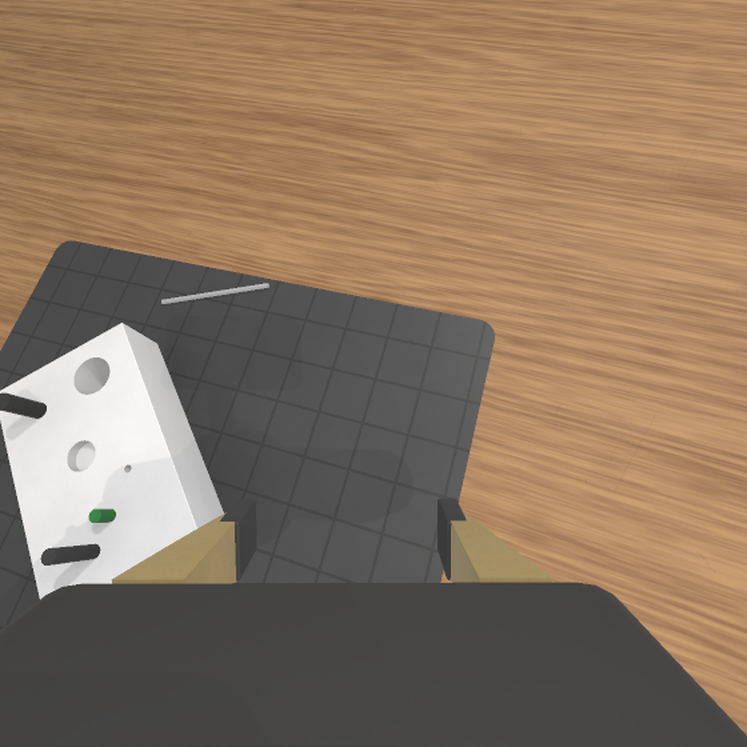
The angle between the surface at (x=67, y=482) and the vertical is 90°.
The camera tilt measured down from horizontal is 70°.
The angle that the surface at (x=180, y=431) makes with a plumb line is 0°.
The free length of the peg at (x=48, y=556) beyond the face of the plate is 1 inch.
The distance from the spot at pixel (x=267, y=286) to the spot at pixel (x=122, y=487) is 6 inches.
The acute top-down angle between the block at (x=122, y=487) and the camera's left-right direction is 61°.
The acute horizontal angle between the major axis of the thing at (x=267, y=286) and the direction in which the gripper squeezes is 5°.
